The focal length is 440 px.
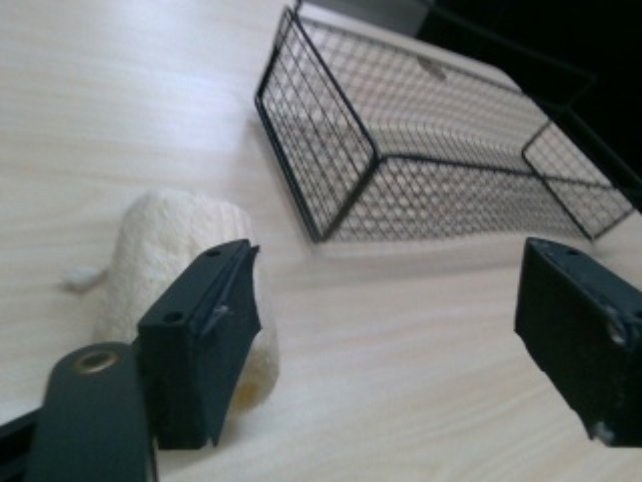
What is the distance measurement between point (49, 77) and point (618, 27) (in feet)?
3.08

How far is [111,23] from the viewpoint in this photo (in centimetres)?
33.5

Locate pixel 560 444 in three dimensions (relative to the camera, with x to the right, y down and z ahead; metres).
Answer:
(0.147, 0.125, 0.257)

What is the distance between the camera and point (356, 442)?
20.5cm

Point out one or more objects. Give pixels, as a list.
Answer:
- basket [442, 151]
- roll [175, 262]

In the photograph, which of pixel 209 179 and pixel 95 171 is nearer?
pixel 95 171

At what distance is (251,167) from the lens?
0.30 m

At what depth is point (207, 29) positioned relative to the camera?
15.39 inches

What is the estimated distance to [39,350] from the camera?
17.6 centimetres

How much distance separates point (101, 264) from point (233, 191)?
0.09m

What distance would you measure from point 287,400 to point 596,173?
2.028 feet

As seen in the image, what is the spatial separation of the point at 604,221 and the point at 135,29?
54.1 cm

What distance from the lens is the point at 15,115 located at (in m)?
0.24

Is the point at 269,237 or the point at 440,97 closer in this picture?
the point at 269,237

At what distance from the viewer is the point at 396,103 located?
18.17 inches

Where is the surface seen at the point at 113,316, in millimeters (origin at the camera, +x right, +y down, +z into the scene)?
(-68, 25, 146)

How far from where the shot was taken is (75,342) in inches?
7.22

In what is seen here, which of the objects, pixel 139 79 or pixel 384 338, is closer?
pixel 384 338
